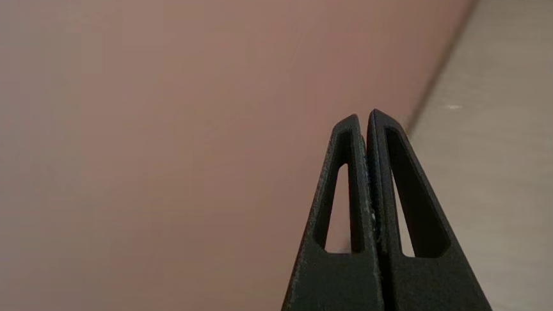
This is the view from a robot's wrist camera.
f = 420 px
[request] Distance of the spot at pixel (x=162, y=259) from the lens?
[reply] around 494 millimeters
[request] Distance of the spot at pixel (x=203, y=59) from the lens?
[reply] around 491 millimeters
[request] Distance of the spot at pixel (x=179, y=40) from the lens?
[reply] around 455 millimeters
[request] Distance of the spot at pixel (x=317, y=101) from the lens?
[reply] around 751 millimeters
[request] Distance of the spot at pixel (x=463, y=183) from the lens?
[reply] around 1116 millimeters
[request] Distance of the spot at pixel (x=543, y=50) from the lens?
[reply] around 1532 millimeters
